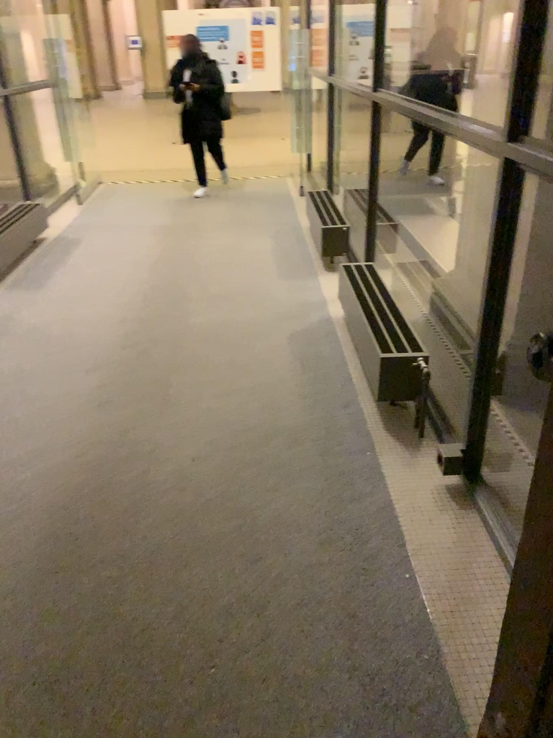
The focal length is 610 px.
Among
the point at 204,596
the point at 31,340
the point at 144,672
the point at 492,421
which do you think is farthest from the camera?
the point at 31,340

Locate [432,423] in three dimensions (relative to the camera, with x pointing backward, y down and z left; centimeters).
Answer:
(-250, 26, -64)

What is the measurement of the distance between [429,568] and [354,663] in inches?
16.1

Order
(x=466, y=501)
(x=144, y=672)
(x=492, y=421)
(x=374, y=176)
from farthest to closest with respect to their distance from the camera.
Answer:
1. (x=374, y=176)
2. (x=492, y=421)
3. (x=466, y=501)
4. (x=144, y=672)

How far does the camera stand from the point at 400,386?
2.49 meters

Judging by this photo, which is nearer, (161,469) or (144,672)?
(144,672)

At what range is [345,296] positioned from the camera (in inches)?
118

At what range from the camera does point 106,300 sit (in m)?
3.90

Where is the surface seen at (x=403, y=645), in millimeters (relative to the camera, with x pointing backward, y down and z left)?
(-1599, 743, -334)

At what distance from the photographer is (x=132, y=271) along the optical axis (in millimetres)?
4363

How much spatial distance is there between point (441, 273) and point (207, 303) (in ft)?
4.61

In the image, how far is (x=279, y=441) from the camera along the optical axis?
96.2 inches

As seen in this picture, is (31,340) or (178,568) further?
(31,340)

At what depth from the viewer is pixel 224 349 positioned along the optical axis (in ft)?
10.6

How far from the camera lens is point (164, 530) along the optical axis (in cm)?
201

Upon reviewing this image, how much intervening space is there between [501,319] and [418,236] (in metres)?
2.86

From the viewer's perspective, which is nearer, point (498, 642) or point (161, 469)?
point (498, 642)

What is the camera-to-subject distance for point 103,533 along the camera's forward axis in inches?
79.1

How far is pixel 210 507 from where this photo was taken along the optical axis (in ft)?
6.92

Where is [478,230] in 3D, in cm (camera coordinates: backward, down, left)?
(-281, -60, -93)

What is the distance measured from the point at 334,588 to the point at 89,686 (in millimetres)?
699

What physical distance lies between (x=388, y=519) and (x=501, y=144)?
1.20 metres

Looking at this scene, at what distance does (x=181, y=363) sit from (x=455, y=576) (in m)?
1.75
